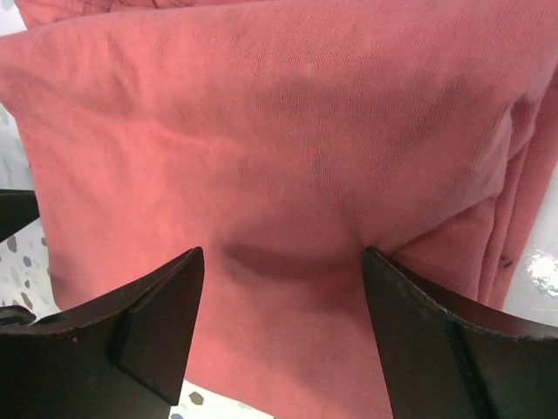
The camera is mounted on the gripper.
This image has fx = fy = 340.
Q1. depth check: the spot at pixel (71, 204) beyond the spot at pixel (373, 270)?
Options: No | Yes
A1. Yes

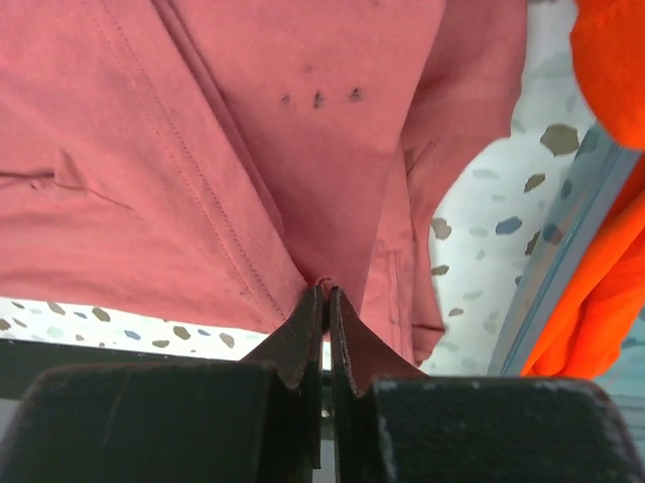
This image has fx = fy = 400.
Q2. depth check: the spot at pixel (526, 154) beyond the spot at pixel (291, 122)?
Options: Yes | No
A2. Yes

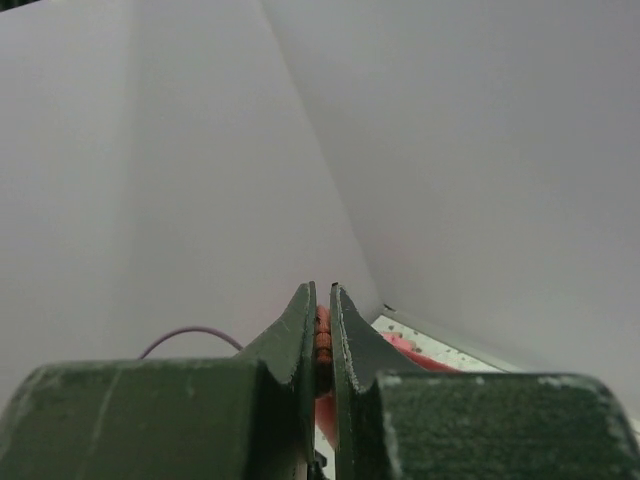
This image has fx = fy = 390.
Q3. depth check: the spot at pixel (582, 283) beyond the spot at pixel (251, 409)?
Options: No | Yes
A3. Yes

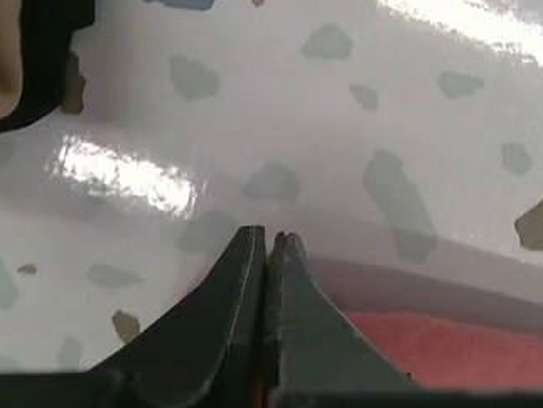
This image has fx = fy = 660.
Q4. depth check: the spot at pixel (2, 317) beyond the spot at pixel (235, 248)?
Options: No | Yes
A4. Yes

